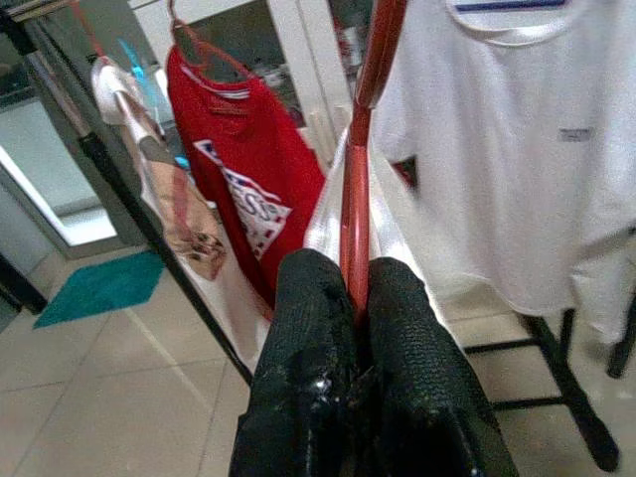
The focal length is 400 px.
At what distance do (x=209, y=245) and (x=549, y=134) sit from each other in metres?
0.419

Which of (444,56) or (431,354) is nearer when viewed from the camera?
(431,354)

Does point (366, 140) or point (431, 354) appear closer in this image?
point (431, 354)

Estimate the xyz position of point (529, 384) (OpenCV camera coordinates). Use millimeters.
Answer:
(426, 305, 805)

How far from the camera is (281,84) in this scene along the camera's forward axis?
985mm

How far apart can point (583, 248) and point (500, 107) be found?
0.669ft

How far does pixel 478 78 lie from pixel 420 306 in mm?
499

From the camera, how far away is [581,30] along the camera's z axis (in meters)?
0.388

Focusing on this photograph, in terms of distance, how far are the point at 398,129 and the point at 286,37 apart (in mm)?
427

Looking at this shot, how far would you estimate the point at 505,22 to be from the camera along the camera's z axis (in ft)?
1.414

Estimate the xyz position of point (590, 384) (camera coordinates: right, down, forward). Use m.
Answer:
(0.529, 0.293, 0.776)

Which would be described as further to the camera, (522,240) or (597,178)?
(522,240)

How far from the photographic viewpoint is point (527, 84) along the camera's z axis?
0.453 meters

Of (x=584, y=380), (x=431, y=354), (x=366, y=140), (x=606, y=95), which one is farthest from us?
(x=584, y=380)

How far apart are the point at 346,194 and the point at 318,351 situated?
0.048 meters

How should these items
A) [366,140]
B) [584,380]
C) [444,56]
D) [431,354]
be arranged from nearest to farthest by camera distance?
[431,354] < [366,140] < [444,56] < [584,380]

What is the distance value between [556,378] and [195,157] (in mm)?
788

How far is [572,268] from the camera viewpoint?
0.527 metres

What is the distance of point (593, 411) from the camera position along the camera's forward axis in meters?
0.717

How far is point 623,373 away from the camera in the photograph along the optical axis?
756 mm

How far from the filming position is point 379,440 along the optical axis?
6.2 cm

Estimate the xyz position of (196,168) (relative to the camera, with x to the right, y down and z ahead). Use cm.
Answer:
(-16.8, -8.9, 54.7)

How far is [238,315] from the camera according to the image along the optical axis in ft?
1.984
